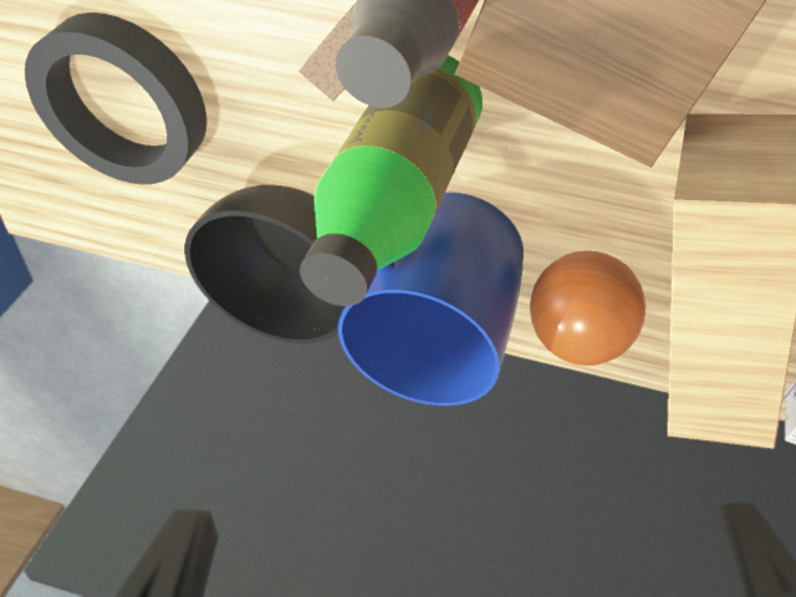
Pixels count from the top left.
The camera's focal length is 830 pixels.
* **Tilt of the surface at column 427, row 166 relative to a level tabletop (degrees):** 90
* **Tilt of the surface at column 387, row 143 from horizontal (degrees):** 90
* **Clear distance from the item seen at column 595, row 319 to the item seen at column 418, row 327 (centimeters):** 0.7
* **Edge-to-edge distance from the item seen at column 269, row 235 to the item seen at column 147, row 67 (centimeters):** 2.9
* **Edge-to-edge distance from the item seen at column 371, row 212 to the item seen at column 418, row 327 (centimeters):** 1.3
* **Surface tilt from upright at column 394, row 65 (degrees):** 90
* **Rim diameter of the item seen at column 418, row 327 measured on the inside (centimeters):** 8.8
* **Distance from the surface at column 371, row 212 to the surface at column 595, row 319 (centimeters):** 15.4
